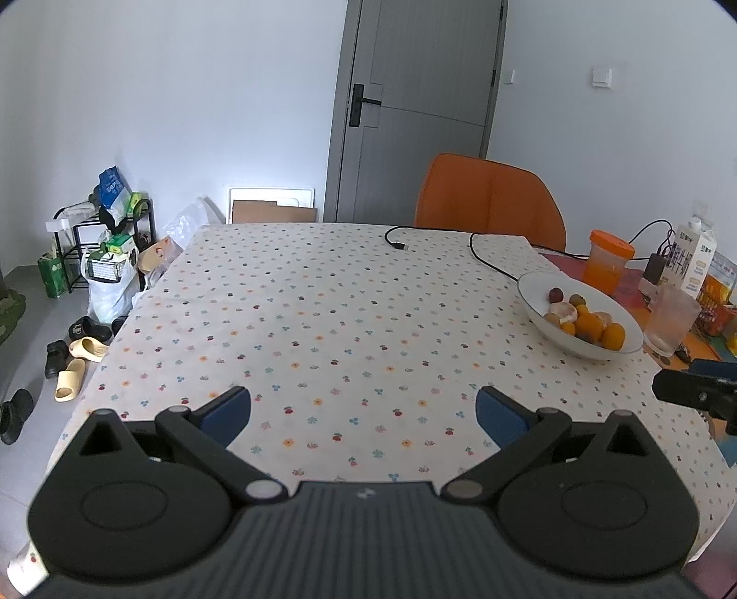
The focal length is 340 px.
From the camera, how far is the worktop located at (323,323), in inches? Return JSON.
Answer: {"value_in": 14.7}
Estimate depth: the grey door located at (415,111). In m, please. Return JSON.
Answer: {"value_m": 1.598}
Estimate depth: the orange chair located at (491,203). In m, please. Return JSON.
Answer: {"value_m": 0.911}
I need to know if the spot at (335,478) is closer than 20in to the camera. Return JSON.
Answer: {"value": true}
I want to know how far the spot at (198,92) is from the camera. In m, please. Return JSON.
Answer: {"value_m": 1.350}
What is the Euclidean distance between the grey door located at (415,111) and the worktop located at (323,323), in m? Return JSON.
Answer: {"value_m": 1.646}
